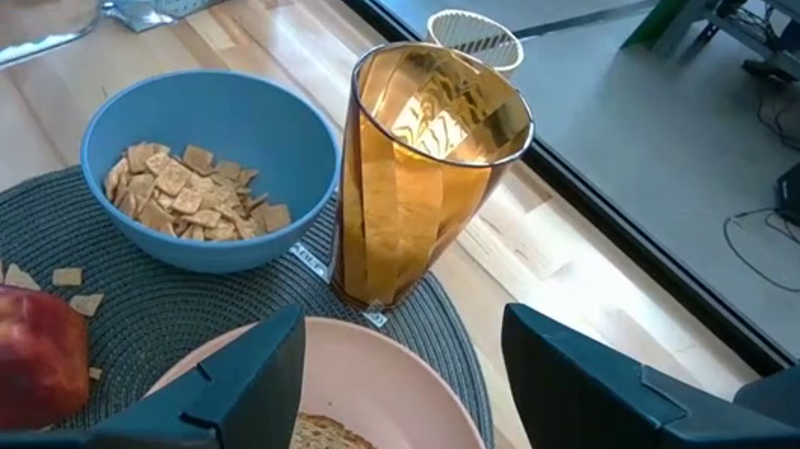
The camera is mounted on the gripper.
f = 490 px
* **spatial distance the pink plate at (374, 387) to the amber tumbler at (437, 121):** 162 millimetres
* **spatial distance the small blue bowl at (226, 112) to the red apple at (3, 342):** 211 millimetres
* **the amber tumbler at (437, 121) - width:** 77 millimetres
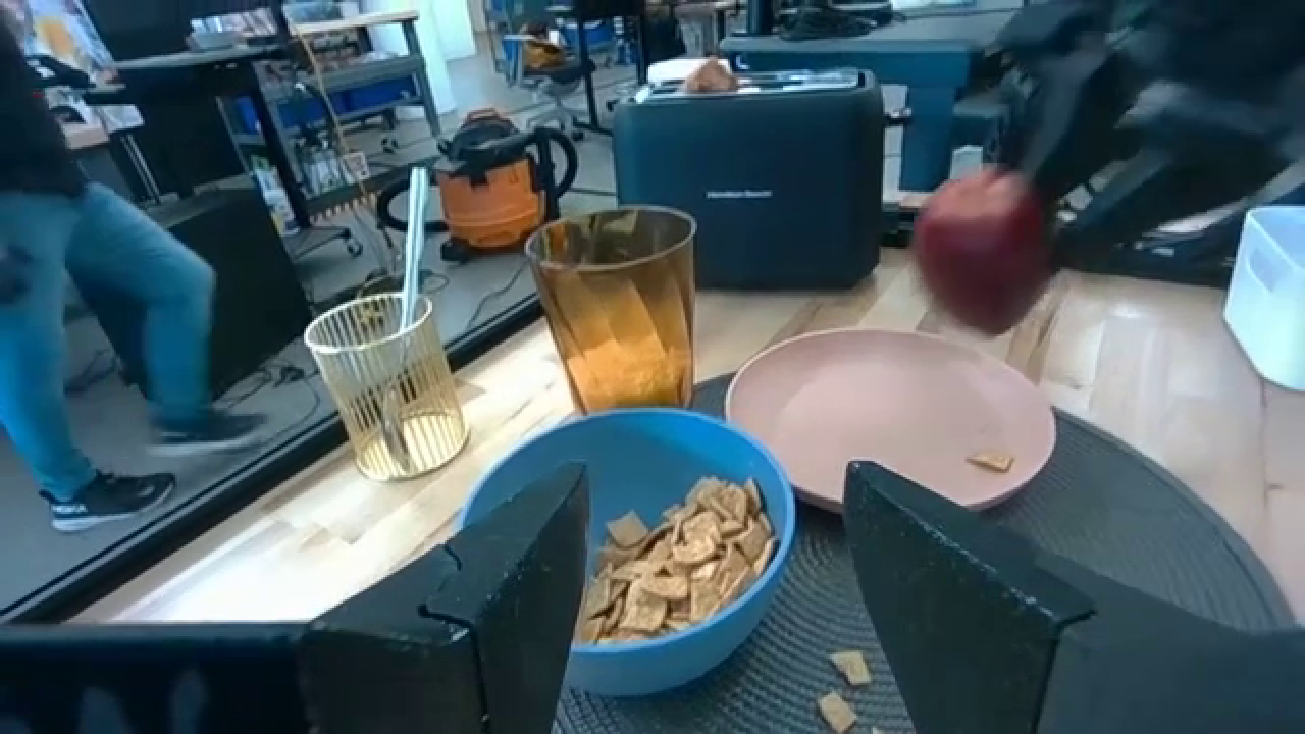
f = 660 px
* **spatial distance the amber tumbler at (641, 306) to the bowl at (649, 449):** 81 millimetres
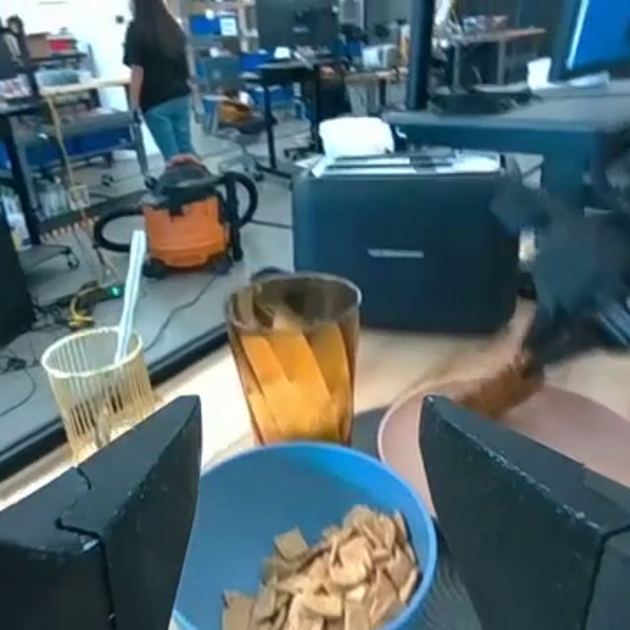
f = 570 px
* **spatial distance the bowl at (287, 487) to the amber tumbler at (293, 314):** 121 millimetres
